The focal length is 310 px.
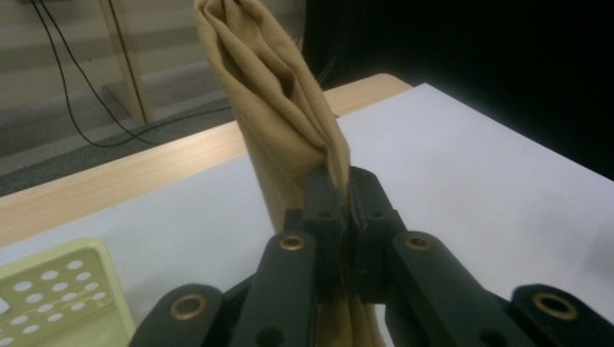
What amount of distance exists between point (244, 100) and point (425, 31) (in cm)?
116.2

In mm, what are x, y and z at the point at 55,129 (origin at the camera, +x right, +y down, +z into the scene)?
(-1033, -180, 1283)

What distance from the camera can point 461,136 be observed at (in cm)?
52.1

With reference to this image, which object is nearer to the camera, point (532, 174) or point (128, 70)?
point (532, 174)

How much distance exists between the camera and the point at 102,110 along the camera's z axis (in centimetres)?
129.2

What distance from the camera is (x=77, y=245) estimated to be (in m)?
0.220

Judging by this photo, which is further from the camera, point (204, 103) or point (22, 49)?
point (204, 103)

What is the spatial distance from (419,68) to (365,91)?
2.031ft

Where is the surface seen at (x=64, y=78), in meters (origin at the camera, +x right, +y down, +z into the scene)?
(-0.855, -0.334, 1.101)

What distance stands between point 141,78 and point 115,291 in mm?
1352

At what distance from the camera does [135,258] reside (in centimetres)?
30.3

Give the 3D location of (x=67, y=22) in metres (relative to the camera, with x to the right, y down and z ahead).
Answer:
(-0.795, -0.502, 1.036)

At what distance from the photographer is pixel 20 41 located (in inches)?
38.36

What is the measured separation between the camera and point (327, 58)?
158.5 centimetres

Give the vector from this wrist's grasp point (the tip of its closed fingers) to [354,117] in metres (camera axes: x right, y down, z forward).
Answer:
(0.070, -0.098, 0.411)

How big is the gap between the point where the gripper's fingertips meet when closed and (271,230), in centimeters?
24.3

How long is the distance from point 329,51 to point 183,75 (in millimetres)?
714

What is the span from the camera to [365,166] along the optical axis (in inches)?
17.29

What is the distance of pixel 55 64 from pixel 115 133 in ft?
1.127

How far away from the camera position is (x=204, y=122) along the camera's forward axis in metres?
1.514

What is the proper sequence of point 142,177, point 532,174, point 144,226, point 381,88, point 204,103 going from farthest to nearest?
point 204,103 > point 381,88 > point 532,174 > point 142,177 > point 144,226

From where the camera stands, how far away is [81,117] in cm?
125.4

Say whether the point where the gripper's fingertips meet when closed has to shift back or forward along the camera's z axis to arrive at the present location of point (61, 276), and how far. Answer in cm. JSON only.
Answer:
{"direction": "forward", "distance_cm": 11.0}

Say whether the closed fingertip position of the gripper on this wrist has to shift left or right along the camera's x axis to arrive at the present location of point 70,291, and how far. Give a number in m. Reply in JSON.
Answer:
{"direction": "left", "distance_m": 0.188}

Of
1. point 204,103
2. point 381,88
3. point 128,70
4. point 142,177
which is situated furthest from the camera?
point 204,103

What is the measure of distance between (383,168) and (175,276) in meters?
0.292

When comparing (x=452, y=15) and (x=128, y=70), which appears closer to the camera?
(x=452, y=15)
